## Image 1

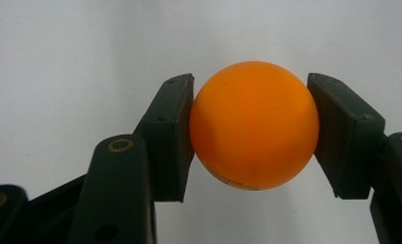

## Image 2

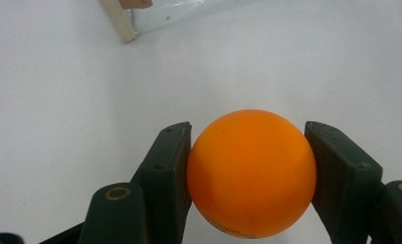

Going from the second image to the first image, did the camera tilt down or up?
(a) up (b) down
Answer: b
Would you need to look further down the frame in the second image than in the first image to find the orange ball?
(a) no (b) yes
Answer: b
